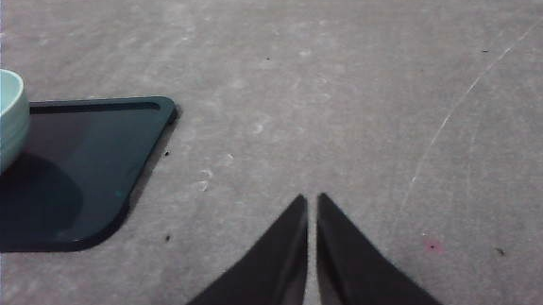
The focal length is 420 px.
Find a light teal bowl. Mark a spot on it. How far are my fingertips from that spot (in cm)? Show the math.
Where the fingertips would meet: pixel (313, 208), depth ≈ 12.3 cm
Light teal bowl: pixel (13, 128), depth ≈ 29.1 cm
Ahead = object depth - fingertip depth = 29.1 - 12.3 = 16.8 cm
Right of the fingertips ≈ -20.2 cm
Down from the fingertips ≈ -1.4 cm
Total distance = sqrt(ahead^2 + right^2 + down^2) = sqrt(16.8^2 + (-20.2)^2 + (-1.4)^2) = 26.3 cm
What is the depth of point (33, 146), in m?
0.344
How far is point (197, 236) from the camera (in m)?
0.262
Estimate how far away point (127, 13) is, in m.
0.597
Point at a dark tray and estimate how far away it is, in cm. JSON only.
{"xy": [66, 190], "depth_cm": 29.9}
